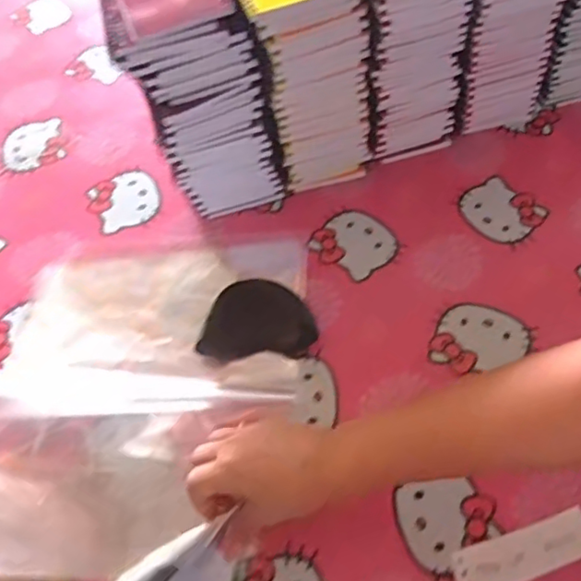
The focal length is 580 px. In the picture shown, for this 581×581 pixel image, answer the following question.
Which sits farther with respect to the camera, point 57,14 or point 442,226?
point 57,14

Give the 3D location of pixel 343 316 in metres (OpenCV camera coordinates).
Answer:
(0.052, 0.022, 0.550)

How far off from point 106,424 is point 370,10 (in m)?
0.412

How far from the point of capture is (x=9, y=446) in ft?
1.756

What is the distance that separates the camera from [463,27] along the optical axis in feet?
1.612

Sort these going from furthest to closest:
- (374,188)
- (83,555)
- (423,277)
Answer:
(374,188) → (423,277) → (83,555)

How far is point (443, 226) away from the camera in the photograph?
22.73 inches

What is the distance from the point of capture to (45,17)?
840 millimetres

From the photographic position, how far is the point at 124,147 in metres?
0.702

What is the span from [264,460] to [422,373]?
0.515ft

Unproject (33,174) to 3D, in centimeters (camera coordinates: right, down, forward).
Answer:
(-28.2, -13.6, 70.3)

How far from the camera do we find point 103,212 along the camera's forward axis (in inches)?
26.21

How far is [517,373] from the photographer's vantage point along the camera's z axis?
36.0 centimetres

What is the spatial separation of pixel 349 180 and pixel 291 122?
10.5 cm

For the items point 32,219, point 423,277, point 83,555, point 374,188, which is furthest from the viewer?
point 32,219

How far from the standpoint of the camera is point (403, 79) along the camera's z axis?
0.535m

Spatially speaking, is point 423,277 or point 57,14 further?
point 57,14

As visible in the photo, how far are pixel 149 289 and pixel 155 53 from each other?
0.233 m

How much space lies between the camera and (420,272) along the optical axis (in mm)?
558

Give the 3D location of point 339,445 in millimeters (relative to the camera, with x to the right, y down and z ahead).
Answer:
(36, 101, 405)

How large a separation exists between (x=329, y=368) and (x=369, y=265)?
11.1cm

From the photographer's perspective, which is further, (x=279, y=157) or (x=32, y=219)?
(x=32, y=219)

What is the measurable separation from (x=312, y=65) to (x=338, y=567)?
40.6cm
